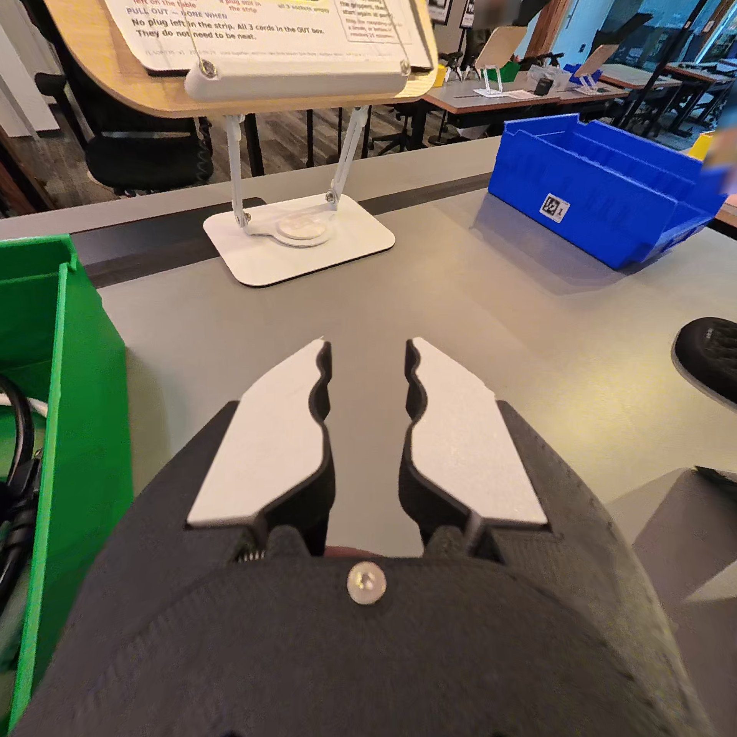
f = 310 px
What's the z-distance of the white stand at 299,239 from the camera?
About 41.8 centimetres.
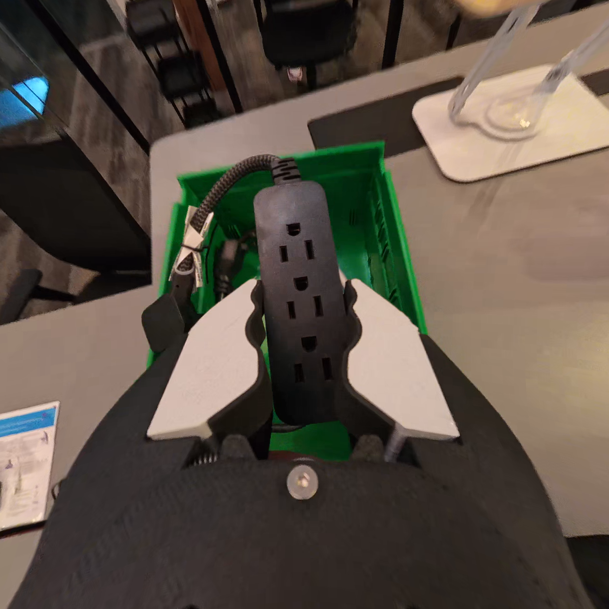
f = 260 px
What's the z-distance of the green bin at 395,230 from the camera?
About 22.0 centimetres.
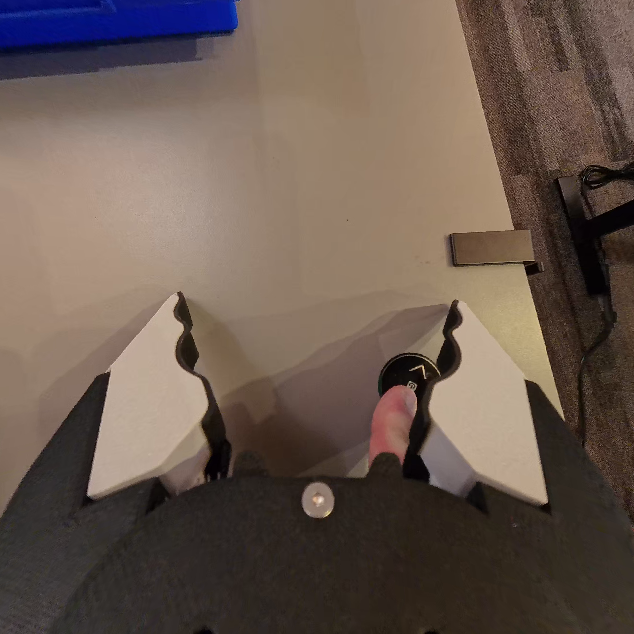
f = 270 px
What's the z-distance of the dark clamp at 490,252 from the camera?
About 14.6 centimetres.
